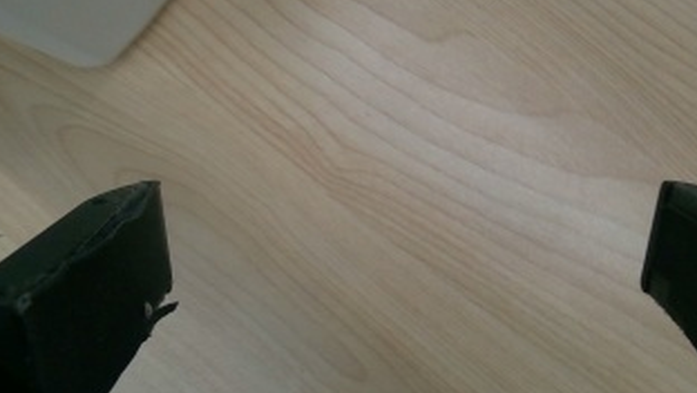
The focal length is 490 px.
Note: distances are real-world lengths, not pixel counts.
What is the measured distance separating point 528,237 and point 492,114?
0.05 meters

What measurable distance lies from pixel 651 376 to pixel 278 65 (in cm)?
18.5

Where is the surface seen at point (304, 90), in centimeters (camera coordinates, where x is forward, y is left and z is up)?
(19.0, 1.7, 4.2)

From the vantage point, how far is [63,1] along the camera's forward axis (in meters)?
0.15

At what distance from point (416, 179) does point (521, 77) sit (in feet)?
0.19

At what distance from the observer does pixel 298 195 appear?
18.9 cm

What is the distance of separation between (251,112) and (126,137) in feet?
0.17

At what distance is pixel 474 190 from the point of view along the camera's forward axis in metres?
0.18

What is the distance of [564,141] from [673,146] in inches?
1.67

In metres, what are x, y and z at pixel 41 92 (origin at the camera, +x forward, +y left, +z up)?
(0.195, 0.122, 0.042)

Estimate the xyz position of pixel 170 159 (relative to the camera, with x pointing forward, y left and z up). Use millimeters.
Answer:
(192, 69, 15)

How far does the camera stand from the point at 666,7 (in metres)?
0.18

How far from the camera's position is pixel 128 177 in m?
0.19

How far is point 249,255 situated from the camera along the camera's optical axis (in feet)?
0.62

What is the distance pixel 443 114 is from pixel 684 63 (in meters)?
0.10

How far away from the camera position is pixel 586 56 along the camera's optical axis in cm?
18.4

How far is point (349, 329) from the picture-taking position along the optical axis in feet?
0.61

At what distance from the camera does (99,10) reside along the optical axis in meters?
0.16
